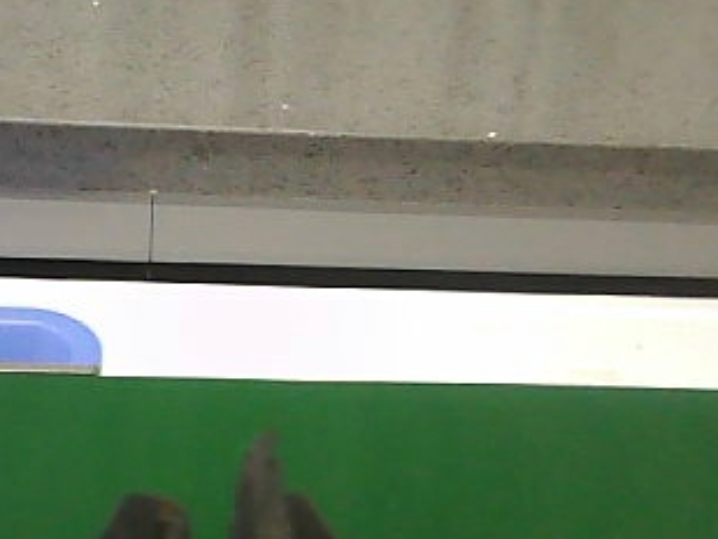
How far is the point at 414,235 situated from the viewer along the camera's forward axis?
0.634m

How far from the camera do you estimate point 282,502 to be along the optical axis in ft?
0.369

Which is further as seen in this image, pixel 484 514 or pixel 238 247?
pixel 238 247

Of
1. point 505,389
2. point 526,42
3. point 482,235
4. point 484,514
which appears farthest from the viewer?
point 526,42

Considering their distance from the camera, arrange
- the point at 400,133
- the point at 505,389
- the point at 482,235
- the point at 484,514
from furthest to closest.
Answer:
the point at 482,235 > the point at 400,133 > the point at 505,389 > the point at 484,514

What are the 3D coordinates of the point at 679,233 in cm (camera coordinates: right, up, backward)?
(17.4, 1.9, -65.5)

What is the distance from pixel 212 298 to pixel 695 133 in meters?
0.272

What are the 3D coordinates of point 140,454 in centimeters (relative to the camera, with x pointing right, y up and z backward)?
(-7.7, -6.6, -39.8)

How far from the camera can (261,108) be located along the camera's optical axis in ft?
2.003

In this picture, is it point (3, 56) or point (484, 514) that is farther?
point (3, 56)

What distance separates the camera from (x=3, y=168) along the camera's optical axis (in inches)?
22.70

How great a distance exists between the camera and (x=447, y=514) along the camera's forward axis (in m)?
0.394

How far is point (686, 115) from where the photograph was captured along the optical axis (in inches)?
25.94

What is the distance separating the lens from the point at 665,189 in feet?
2.076

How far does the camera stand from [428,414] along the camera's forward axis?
0.438 meters

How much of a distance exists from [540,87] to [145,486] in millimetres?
383

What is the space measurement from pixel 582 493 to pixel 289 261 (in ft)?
0.866

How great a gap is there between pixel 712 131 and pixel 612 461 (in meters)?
0.274

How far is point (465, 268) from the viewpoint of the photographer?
0.650 metres

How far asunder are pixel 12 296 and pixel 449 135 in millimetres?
246

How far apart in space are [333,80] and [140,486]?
332mm

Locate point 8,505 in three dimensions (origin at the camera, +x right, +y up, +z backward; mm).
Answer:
(-117, -79, -368)

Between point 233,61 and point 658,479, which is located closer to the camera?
point 658,479
